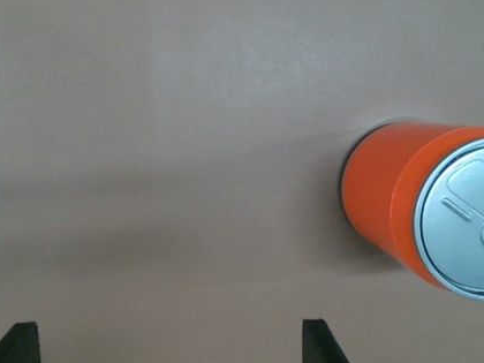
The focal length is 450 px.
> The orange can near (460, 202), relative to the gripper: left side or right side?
right
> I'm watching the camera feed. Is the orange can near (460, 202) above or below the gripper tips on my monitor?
above
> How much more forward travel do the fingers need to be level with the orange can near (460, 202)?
0.266 metres
